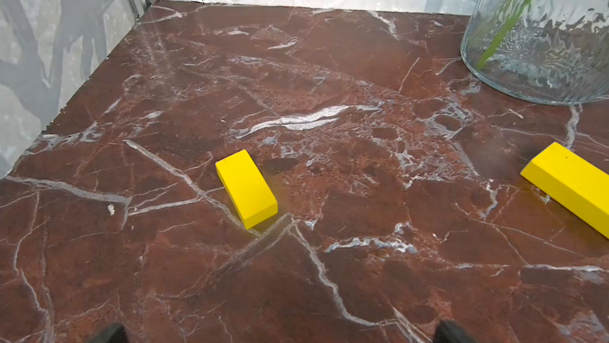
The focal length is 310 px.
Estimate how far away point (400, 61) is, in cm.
30.8
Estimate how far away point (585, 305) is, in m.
0.166
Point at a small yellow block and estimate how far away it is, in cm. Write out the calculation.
Position in the image: (583, 189)
Opposite edges: (572, 212), (602, 171)
Size in pixels = sqrt((602 - 572)^2 + (212 - 171)^2) = 51 px
Actual size ≈ 3.3 cm
Depth = focal length * actual size / size in pixels = 310 * 3.3 / 51 = 20.1 cm
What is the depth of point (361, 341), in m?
0.160
